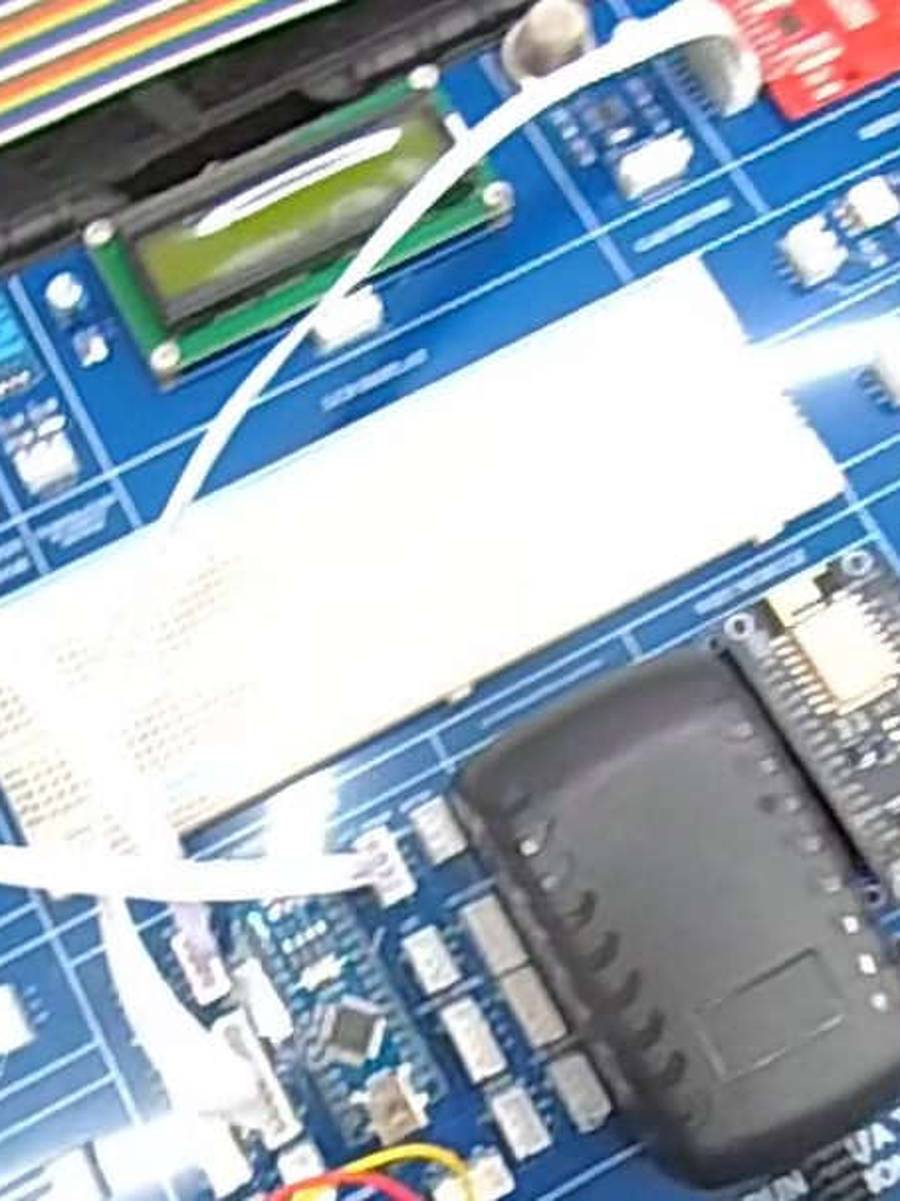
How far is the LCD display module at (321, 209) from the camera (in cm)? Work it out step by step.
Edge pixels: (109, 297), (463, 126)
Real size ≈ 7.9 cm
Apparent size = √((463 − 109)² + (297 − 126)²) = 393 px
Focal length ≈ 1330 px
Depth = focal length × real size / apparent size = 1330 × 7.9 / 393 = 26.7 cm
